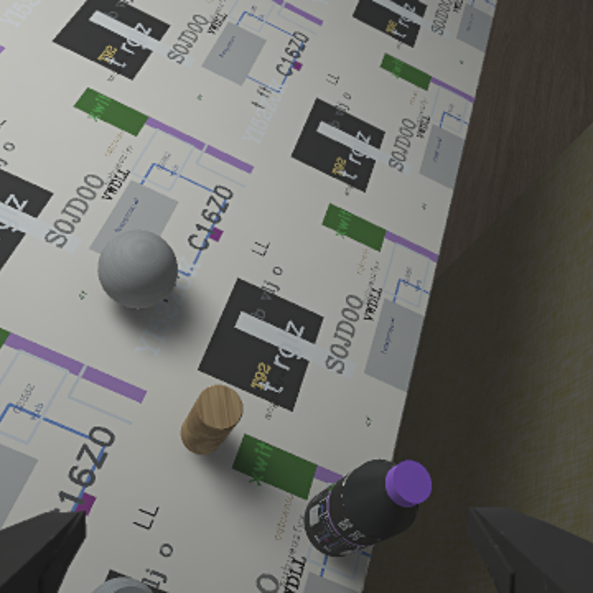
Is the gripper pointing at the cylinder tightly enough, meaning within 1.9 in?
no

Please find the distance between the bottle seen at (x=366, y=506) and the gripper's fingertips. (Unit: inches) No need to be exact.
~15 in

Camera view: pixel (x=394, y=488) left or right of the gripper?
right

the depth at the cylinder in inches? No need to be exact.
~21 in

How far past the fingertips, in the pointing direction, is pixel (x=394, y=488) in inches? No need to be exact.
~12 in

